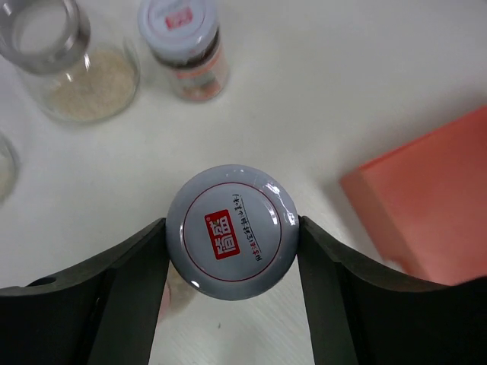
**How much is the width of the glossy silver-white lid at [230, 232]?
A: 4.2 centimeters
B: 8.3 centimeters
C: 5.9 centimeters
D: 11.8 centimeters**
C

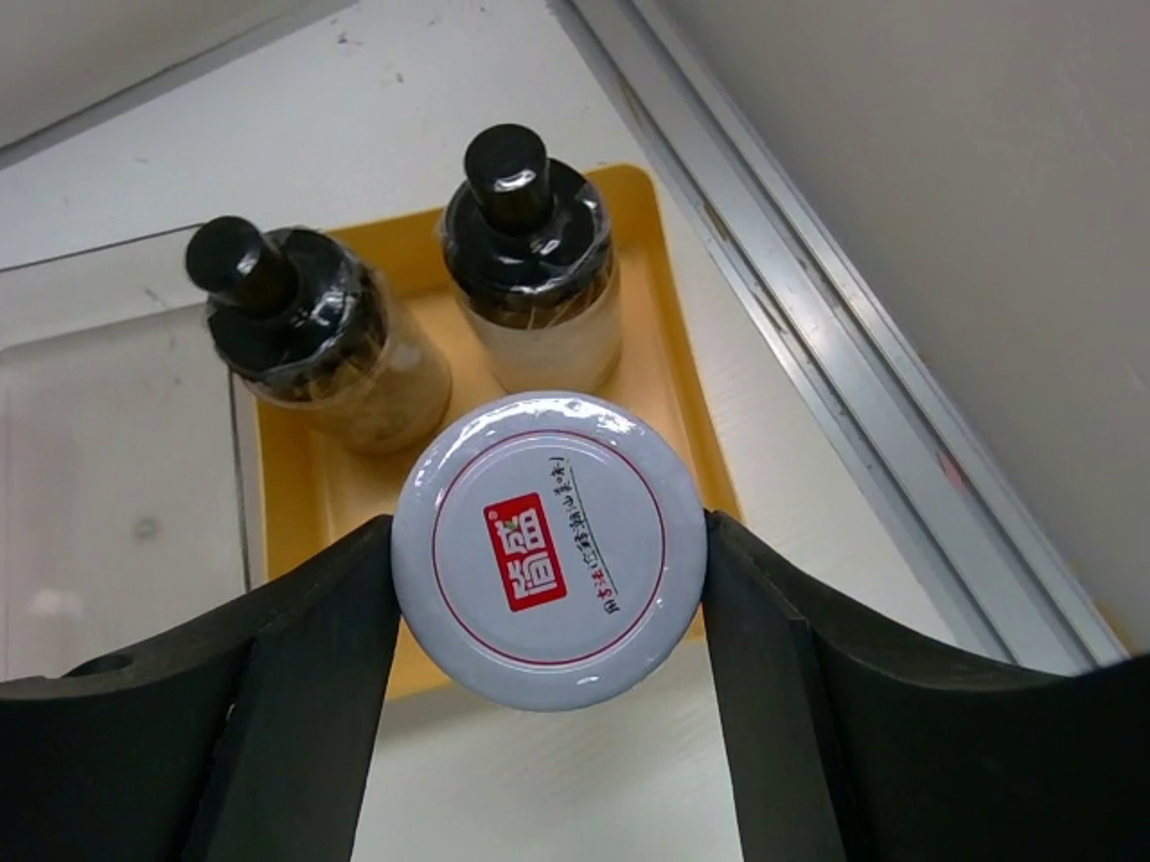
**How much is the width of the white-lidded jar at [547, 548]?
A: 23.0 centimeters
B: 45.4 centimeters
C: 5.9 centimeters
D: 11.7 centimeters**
C

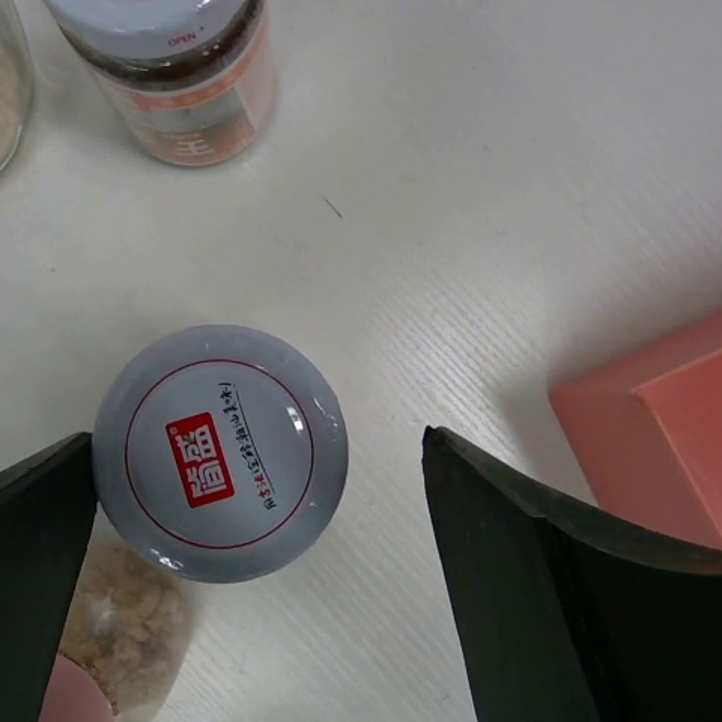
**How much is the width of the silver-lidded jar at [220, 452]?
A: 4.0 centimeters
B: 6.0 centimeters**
B

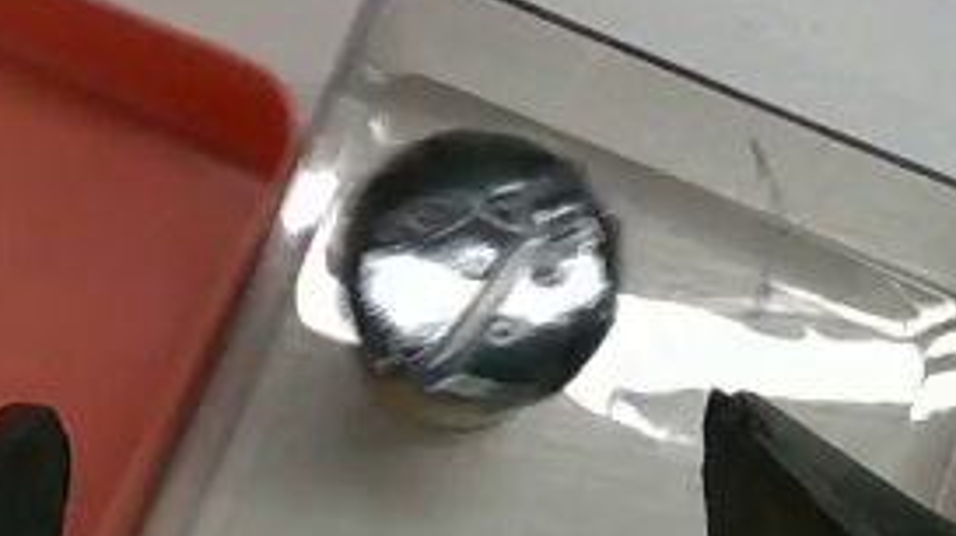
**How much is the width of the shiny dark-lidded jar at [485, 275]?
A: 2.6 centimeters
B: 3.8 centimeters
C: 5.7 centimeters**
B

